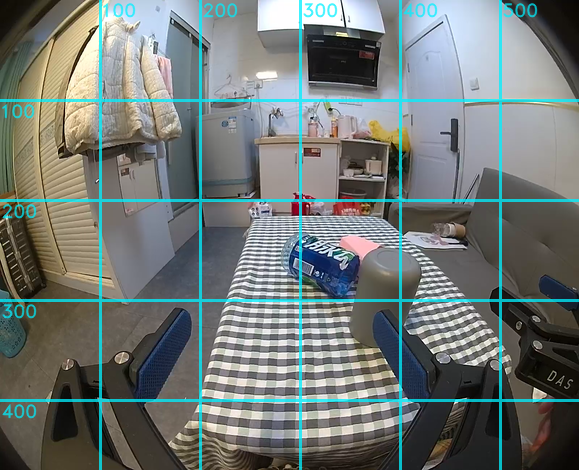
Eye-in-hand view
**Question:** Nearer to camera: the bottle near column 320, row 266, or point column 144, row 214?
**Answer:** the bottle near column 320, row 266

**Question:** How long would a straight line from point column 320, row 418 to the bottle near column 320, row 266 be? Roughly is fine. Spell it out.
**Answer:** twenty centimetres

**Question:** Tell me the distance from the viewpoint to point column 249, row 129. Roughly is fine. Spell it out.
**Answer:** one hundred eighty centimetres

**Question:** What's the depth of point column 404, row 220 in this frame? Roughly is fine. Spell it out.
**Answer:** one hundred four centimetres

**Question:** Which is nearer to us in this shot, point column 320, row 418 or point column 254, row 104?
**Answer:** point column 320, row 418

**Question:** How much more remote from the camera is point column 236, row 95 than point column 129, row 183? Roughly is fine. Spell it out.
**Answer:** ninety-four centimetres

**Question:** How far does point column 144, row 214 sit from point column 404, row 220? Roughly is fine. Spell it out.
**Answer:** one hundred fifty centimetres

